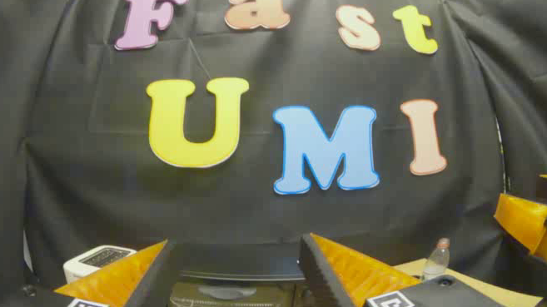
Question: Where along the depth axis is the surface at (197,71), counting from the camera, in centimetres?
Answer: 89 cm

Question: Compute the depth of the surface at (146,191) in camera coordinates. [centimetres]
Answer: 79 cm

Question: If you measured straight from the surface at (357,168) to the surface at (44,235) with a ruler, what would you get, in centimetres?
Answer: 118 cm

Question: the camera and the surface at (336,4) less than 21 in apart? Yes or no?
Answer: No

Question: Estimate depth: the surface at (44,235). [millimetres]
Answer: 679 mm

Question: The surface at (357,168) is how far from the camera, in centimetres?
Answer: 88 cm

